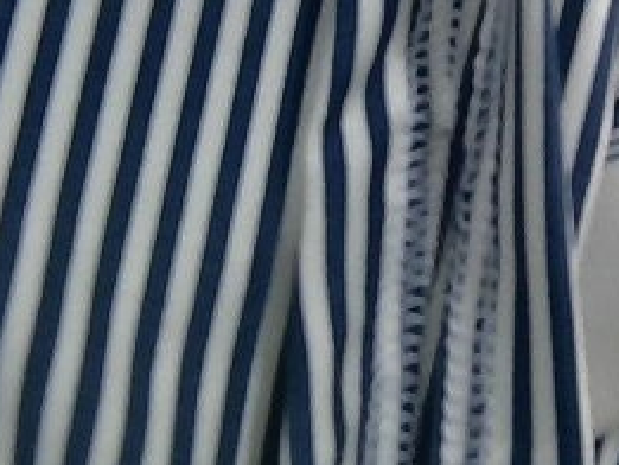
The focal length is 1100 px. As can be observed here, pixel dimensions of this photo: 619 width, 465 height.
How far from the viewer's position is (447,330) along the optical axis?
0.465 ft

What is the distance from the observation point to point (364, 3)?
0.461ft

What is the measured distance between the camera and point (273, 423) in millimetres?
144

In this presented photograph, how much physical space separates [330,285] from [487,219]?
0.072ft

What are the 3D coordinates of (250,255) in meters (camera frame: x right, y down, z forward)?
(-0.007, 0.003, 0.142)

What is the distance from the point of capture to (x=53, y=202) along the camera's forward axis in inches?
5.45

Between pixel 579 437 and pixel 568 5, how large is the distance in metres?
0.056

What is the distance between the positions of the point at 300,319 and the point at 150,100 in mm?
33

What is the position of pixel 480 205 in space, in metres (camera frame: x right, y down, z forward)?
(0.022, -0.004, 0.141)

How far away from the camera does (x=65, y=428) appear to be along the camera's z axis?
0.457 feet

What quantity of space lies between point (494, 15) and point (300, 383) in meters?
0.054

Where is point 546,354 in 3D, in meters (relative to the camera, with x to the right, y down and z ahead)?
(0.030, 0.016, 0.138)

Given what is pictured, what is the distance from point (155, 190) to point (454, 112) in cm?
3.9

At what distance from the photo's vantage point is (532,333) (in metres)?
0.138

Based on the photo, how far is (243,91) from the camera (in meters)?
0.141

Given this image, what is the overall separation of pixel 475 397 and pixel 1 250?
0.061 metres

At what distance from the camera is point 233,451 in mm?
144

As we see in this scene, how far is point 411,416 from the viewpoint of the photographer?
0.142 metres
